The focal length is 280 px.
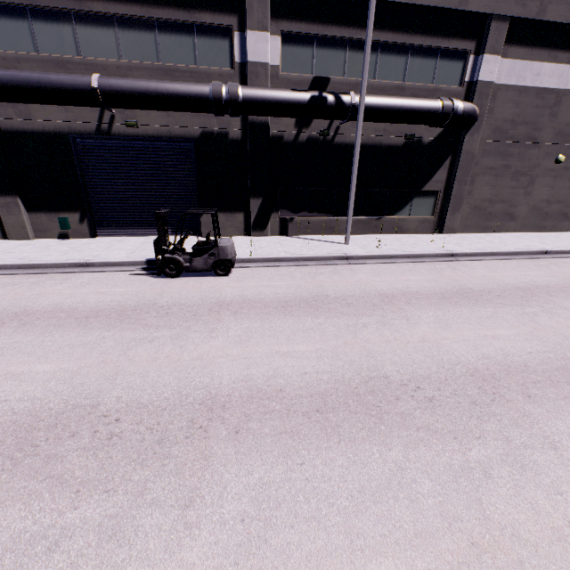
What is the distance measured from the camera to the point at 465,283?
9.99 m

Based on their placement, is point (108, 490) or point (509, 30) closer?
point (108, 490)

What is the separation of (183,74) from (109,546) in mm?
14860

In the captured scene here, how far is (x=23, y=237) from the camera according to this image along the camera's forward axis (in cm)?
1307

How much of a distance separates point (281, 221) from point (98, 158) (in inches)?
347

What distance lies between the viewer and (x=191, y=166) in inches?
533

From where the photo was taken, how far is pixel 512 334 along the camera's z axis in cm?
689

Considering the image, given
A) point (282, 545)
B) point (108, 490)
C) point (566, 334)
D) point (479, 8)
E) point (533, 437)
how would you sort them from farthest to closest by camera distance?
1. point (479, 8)
2. point (566, 334)
3. point (533, 437)
4. point (108, 490)
5. point (282, 545)

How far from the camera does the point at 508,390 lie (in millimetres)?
5102

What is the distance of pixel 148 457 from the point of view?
378 centimetres

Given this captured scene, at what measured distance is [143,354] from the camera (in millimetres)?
5848

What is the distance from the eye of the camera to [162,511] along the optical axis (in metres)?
3.19

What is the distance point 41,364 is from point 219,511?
4.65m

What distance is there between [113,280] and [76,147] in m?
7.31

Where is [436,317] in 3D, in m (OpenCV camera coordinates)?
(4.06, 0.87, 7.61)

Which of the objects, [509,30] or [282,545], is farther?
[509,30]

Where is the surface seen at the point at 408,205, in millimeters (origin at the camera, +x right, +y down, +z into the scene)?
(6884, -4449, 15906)

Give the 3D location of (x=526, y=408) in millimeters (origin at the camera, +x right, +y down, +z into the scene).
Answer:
(4004, 2042, 4719)

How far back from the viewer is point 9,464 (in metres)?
3.65

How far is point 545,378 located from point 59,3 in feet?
61.8

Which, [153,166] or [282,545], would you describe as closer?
[282,545]

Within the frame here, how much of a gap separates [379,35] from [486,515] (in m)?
16.7

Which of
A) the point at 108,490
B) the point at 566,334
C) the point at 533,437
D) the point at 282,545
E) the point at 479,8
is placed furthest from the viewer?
the point at 479,8
